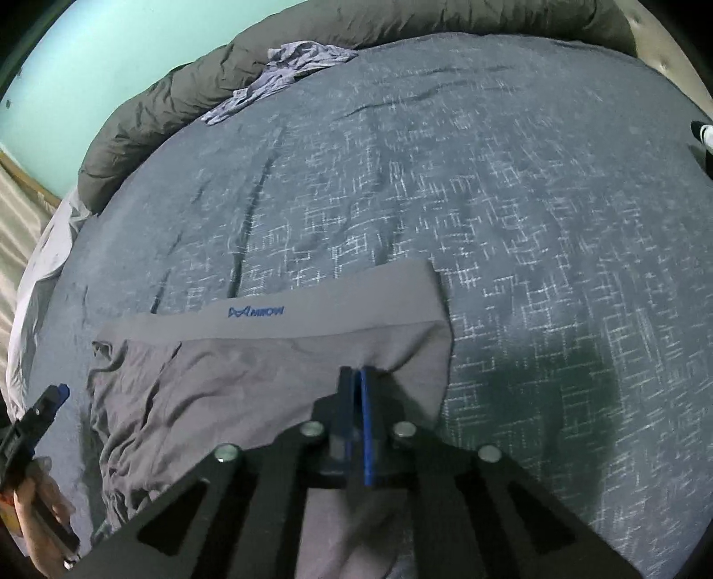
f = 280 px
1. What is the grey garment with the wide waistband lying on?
The grey garment is lying on a blue-grey patterned bed sheet.
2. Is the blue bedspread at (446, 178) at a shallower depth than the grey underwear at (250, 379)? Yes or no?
no
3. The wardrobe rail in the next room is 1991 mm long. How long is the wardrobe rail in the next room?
The wardrobe rail is 1991 mm long.
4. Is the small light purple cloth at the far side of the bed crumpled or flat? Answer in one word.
Crumpled
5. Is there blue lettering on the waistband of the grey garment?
Yes, there is blue lettering.
